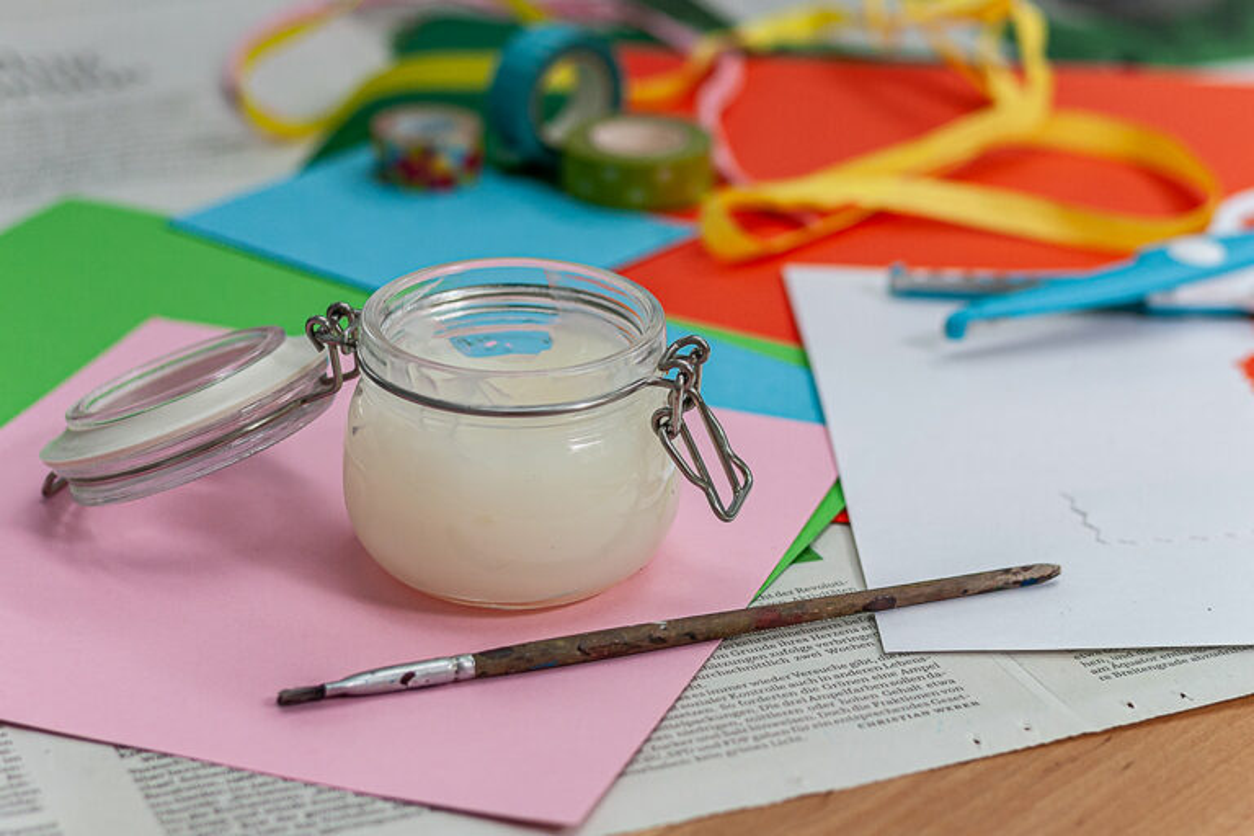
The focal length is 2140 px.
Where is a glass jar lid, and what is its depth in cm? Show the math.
Pixel: (186, 415)
Endpoints: (46, 484), (324, 360)
Size in pixels = √((324 - 46)² + (484 - 360)²) = 304 px
True size ≈ 7.0 cm
Depth = focal length · true size / size in pixels = 2140 · 7.0 / 304 = 49.3 cm
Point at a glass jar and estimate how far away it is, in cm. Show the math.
Pixel: (446, 425)
Endpoints: (74, 415), (725, 440)
Size in pixels = √((725 - 74)² + (440 - 415)²) = 651 px
True size ≈ 14.8 cm
Depth = focal length · true size / size in pixels = 2140 · 14.8 / 651 = 48.7 cm
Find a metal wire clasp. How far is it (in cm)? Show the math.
Pixel: (676, 426)
Endpoints: (670, 345), (729, 521)
Size in pixels = √((729 - 670)² + (521 - 345)²) = 186 px
True size ≈ 4.2 cm
Depth = focal length · true size / size in pixels = 2140 · 4.2 / 186 = 48.3 cm
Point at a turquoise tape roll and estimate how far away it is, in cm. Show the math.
Pixel: (529, 90)
Endpoints: (505, 147), (596, 36)
Size in pixels = √((596 - 505)² + (147 - 36)²) = 144 px
True size ≈ 5.3 cm
Depth = focal length · true size / size in pixels = 2140 · 5.3 / 144 = 78.8 cm
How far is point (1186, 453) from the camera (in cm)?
58.2
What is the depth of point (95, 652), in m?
0.482
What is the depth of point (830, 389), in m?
0.615
